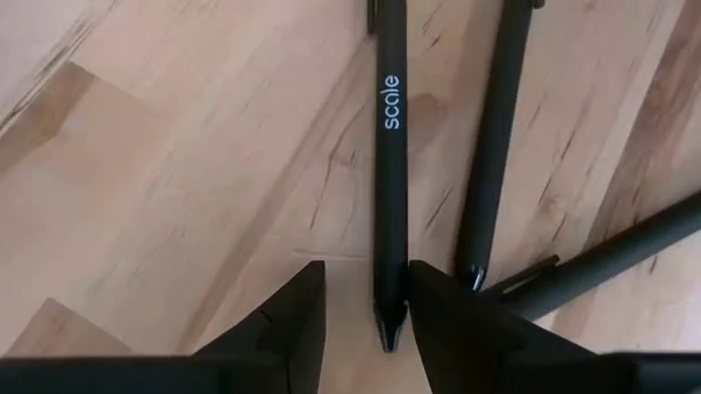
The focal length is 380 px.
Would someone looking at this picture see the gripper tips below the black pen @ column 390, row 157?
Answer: yes
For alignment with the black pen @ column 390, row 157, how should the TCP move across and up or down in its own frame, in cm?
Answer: right 0.6 cm, then up 3.0 cm
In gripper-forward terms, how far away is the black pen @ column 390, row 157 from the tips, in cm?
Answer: 1.6 cm
